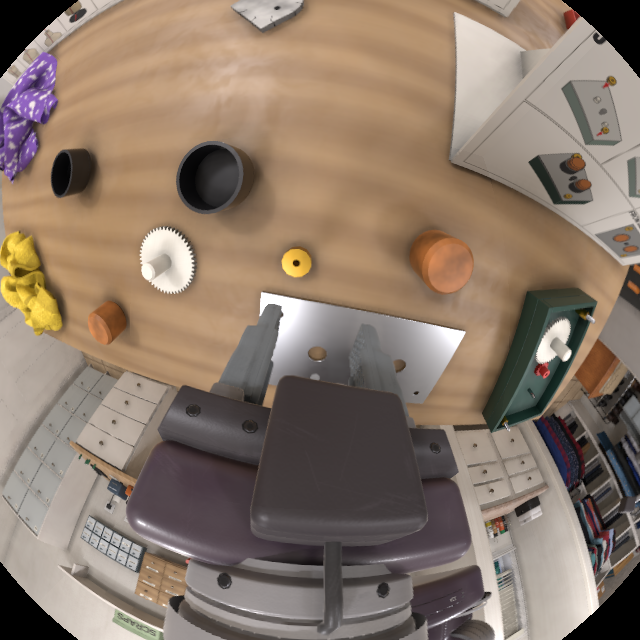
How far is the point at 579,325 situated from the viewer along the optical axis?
201mm

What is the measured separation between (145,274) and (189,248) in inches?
1.99

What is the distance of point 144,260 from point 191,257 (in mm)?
65

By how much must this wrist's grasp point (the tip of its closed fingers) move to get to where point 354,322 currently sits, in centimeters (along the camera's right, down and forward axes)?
(3.6, -0.5, 8.4)

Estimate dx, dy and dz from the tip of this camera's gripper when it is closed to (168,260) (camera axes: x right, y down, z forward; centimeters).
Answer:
(-15.1, -6.8, 4.7)

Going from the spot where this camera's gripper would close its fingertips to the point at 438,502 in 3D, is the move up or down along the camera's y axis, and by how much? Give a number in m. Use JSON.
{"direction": "down", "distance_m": 0.044}

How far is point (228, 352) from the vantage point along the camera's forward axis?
0.28 m

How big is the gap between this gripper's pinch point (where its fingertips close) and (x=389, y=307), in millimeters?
109

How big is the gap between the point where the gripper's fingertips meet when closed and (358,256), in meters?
0.09

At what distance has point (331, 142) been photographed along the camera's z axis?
0.16 meters

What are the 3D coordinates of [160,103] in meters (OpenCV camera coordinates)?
(-0.155, -0.210, 0.128)

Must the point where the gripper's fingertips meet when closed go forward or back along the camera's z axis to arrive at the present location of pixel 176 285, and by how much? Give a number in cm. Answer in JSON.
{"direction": "forward", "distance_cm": 6.6}

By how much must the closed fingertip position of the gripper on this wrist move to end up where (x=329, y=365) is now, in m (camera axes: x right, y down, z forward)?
(0.012, 0.044, 0.115)

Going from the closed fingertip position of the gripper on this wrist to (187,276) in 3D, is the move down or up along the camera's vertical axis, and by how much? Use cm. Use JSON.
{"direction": "up", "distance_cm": 5.2}

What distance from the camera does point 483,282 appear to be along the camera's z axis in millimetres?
217

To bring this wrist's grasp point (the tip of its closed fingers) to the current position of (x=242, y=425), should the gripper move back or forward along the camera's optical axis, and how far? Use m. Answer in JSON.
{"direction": "back", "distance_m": 0.096}

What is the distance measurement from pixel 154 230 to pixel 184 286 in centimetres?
6.9

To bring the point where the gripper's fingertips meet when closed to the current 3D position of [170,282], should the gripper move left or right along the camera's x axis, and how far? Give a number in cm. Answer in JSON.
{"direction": "left", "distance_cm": 15.9}

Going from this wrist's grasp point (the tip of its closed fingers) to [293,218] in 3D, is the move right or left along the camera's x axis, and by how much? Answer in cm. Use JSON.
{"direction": "left", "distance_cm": 2.2}

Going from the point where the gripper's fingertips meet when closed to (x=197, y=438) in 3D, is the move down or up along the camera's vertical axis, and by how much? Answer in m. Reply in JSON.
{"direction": "down", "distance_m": 0.024}
